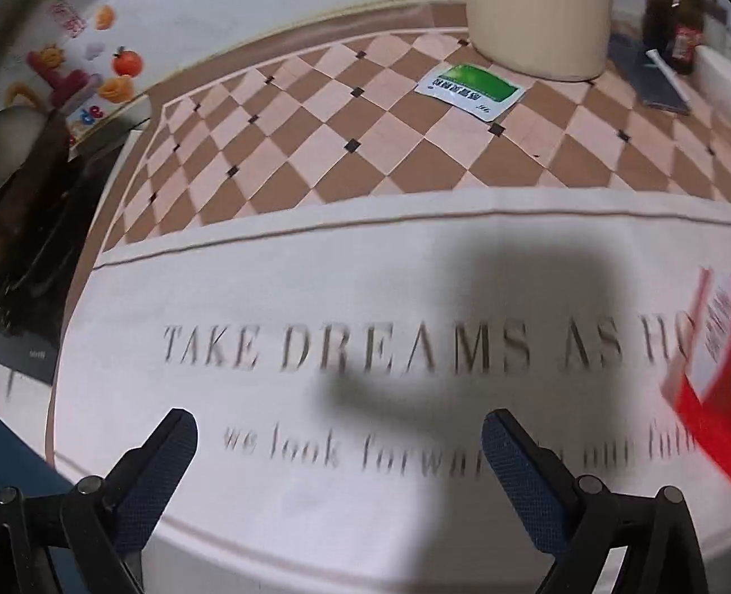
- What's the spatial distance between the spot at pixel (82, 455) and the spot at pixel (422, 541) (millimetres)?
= 307
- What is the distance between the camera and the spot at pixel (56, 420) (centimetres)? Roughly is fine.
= 25
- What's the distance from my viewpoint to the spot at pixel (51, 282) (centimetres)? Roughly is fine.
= 34
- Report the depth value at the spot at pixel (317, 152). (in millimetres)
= 276
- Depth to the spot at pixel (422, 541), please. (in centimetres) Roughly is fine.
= 14
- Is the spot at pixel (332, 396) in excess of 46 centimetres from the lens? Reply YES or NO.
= NO
